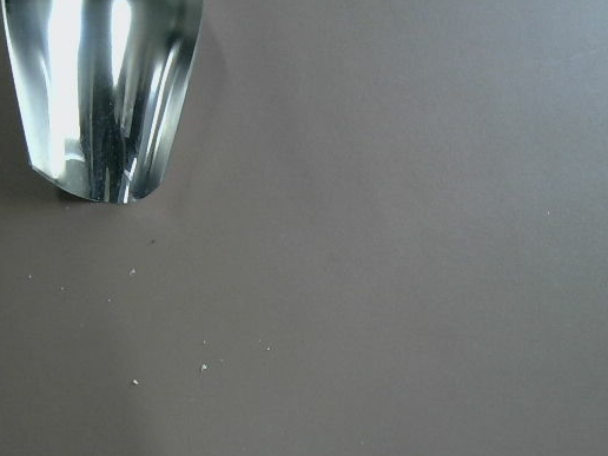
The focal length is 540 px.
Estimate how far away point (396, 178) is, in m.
0.315
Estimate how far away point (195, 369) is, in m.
0.311
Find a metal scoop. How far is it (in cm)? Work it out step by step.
Position in the image: (101, 59)
Endpoints: (18, 97), (184, 97)
Apparent size = 184 - 18 = 166 px
Real size ≈ 8.1 cm
Depth = focal length * real size / apparent size = 540 * 8.1 / 166 = 26.3 cm
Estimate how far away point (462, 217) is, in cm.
31.9
